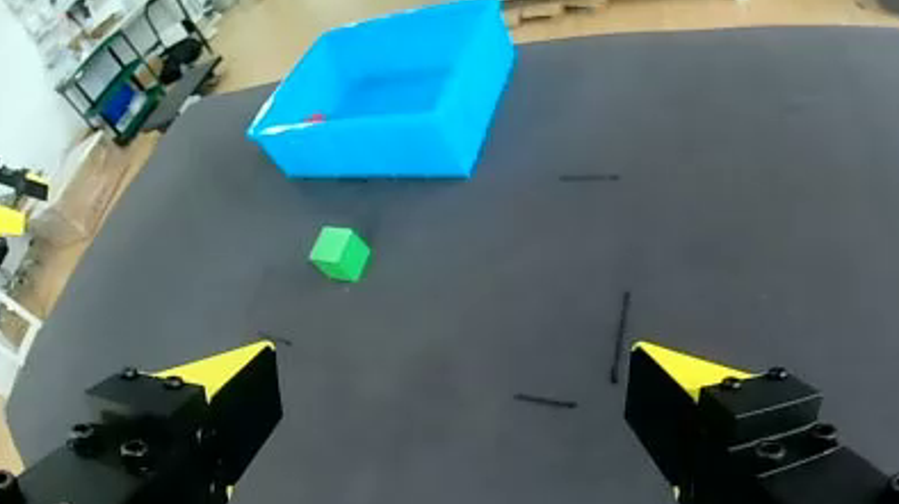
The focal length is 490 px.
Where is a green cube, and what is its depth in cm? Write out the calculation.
Location: (336, 252)
Endpoints: (314, 240), (365, 266)
Size in pixels = √((365 − 314)² + (266 − 240)²) = 57 px
Physical size ≈ 4.5 cm
Depth = focal length × physical size ÷ size in pixels = 490 × 4.5 ÷ 57 = 38.7 cm
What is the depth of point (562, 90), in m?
0.418
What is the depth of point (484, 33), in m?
0.397
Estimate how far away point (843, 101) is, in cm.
29.0
